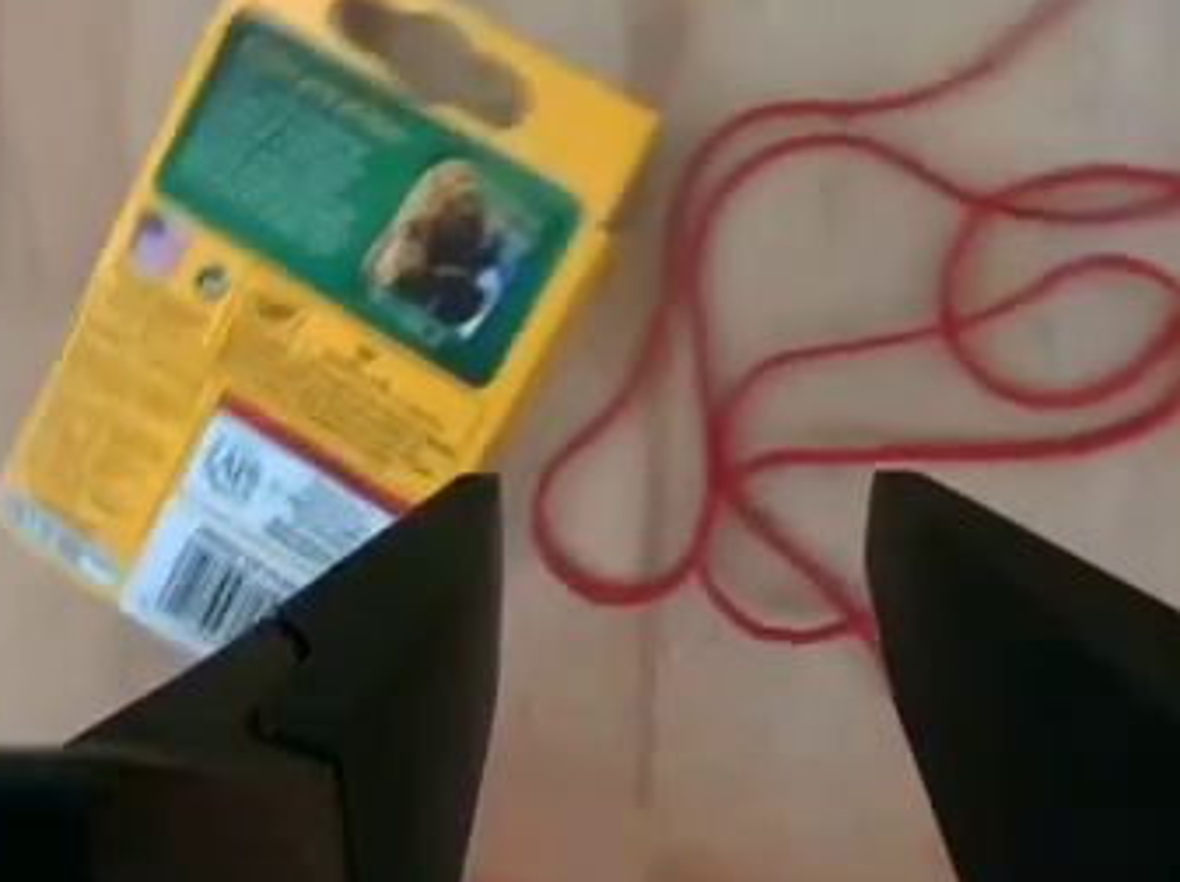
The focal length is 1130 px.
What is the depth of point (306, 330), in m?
0.175
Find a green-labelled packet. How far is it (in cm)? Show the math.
Position in the image: (327, 281)
Edge pixels: (179, 644), (460, 6)
Apparent size = √((460 − 179)² + (644 − 6)²) = 697 px
Actual size ≈ 11.1 cm
Depth = focal length × actual size / apparent size = 1130 × 11.1 / 697 = 18.0 cm
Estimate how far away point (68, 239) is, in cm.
19.4
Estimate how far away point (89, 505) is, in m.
0.184
